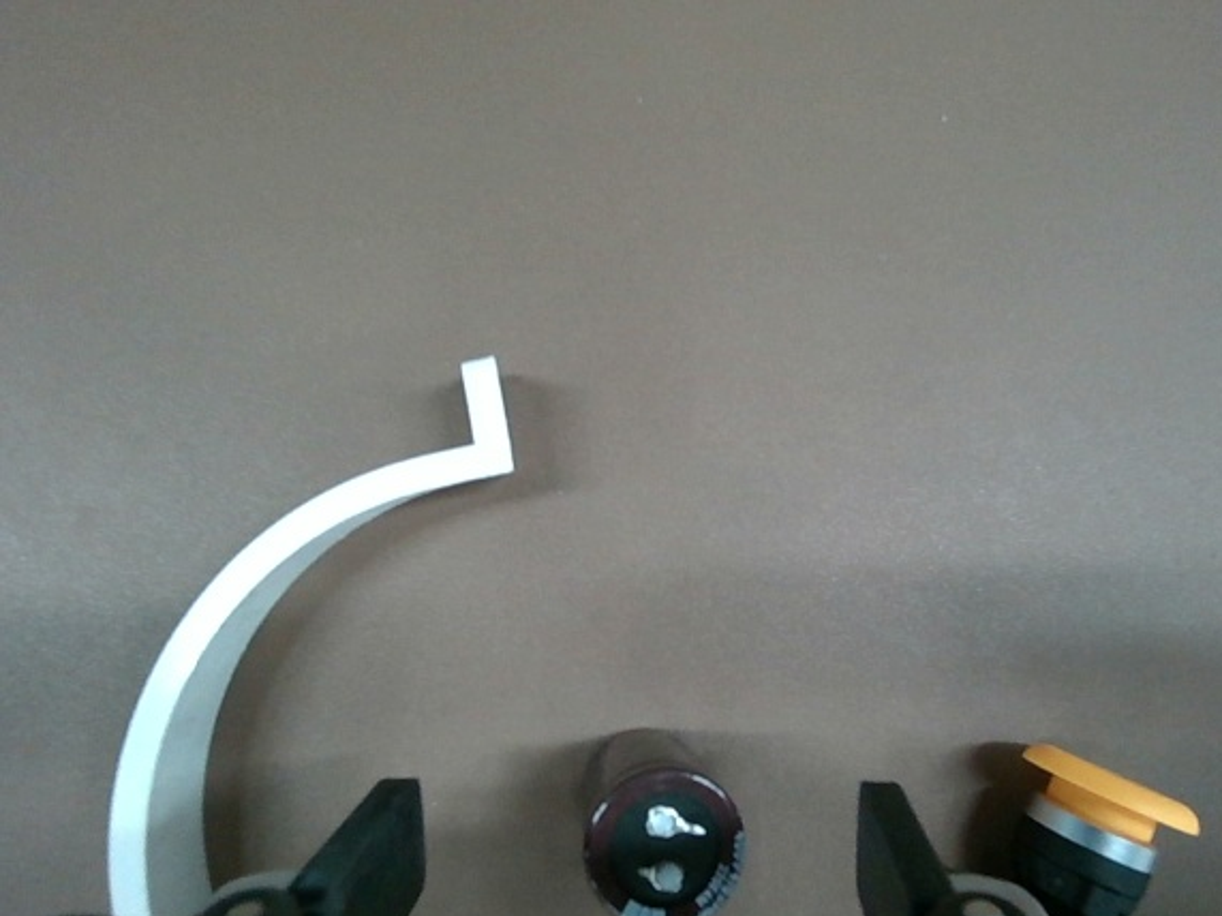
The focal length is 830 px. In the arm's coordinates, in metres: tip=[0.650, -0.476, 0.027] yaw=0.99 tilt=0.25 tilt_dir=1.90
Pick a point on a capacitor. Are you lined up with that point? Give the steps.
Capacitor: at (664, 855)
Going straight down, the gripper lands at: (639, 836)
Gap right in the image ≈ 0.003 m
Gap up in the image ≈ 0.001 m
Image right, in the arm's axes = (cos(yaw), sin(yaw)) = (cos(0.99), sin(0.99)) = (0.549, 0.836)
Image up, in the arm's axes = (-sin(yaw), cos(yaw)) = (-0.836, 0.549)
Move = gap right × image right + gap up × image up = 0.003 × (0.549, 0.836) + 0.001 × (-0.836, 0.549) = (0.001, 0.003) m
Goal = tip + move = (0.650, -0.476) + (0.001, 0.003) = (0.651, -0.473) m
Length of the move = √(0.001² + 0.003²) = 0.003 m
Lined up (within 0.02 m)? 0.003 < 0.02, so yes
